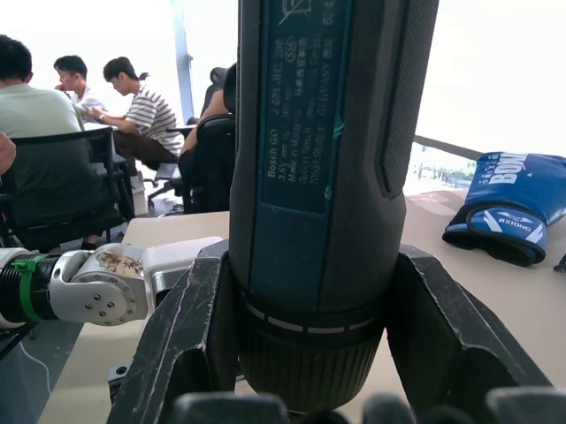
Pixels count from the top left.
Q1. How far away does the point at 470,218 sit from the point where this was shot? Measure in centimetres. Leave out the unit.
A1. 52.0

Q2. Which has the larger depth value, the point at 35,271 or the point at 332,324?
A2. point at 35,271

Q3. Depth of the point at 325,334 from the viewer? Measure in centimetres. Leave out the unit.
A3. 7.2

Q4. From the camera, how far is the point at 242,173? Measure in centimetres. Leave out the unit.
A4. 6.8

Q5. What's the z-distance of the point at 328,223 from the camera? Measure in centimetres. Leave out the unit.
A5. 6.3

Q6. What is the direct line distance between the point at 470,218 and the point at 325,334? Measure in centimetres. Leave out the unit.
A6. 52.2

Q7. So how far away from us is the point at 403,358 in this picture? Measure in centimetres. Leave out the unit.
A7. 7.5

